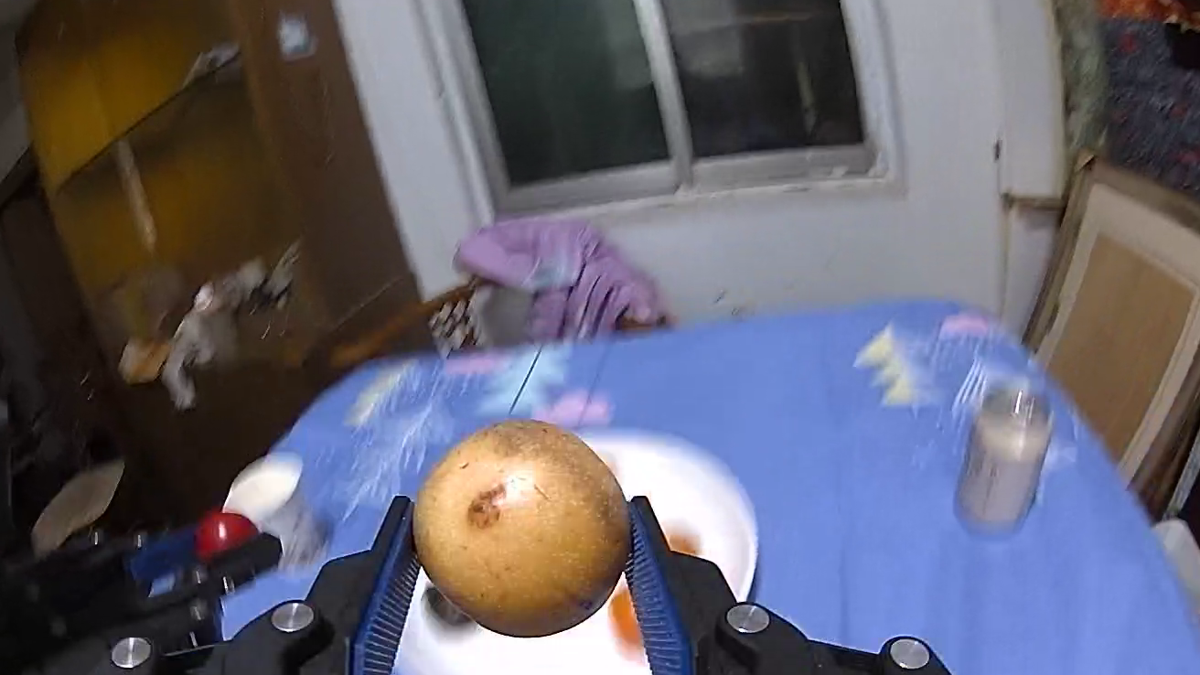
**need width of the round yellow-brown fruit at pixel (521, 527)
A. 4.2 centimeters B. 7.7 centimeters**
A

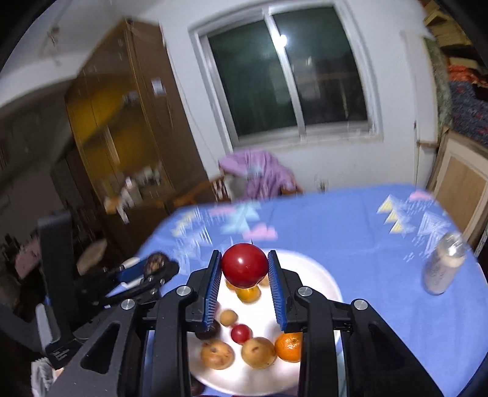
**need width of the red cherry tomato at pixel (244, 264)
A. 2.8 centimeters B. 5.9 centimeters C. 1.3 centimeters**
A

